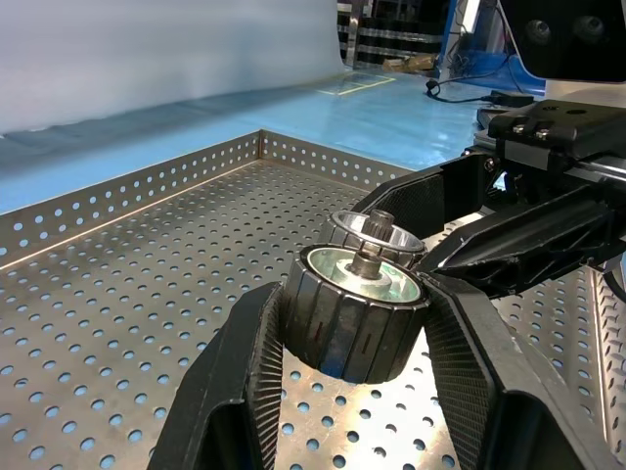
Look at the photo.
Is the camera more than 200 mm away from the metal roller at <357, 295>? Answer yes or no.
Answer: No.
Is the camera more than 180 mm away from point <424, 265>? Answer yes or no.
Answer: No.
Is the camera more than 370 mm away from point <573, 387>? Answer yes or no.
Answer: No.
Is the camera more than 200 mm away from point <342, 234>? Answer yes or no.
Answer: No.
